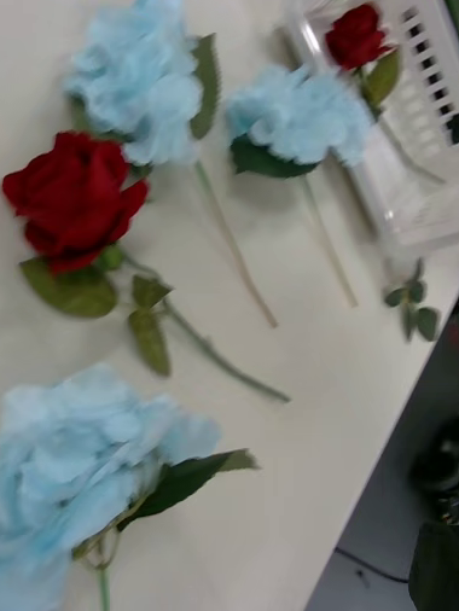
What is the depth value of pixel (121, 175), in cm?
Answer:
30.3
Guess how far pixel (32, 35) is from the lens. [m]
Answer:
0.344
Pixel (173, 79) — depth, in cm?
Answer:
30.9
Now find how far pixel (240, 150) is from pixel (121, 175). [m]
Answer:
0.179
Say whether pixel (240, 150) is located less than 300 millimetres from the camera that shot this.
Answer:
No
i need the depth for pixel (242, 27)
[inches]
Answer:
20.9
